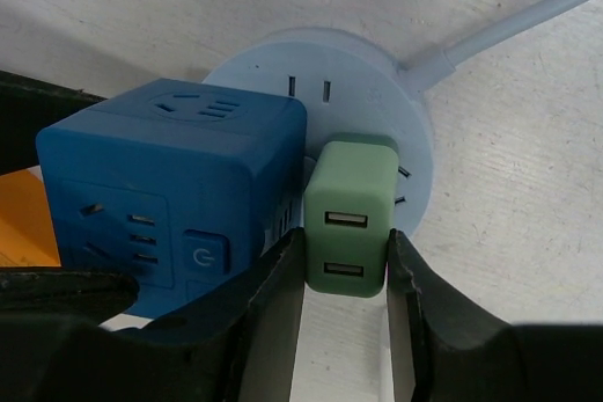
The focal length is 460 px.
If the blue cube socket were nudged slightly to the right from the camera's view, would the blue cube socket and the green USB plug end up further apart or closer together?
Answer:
Closer together.
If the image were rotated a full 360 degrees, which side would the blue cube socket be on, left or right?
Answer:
Left.
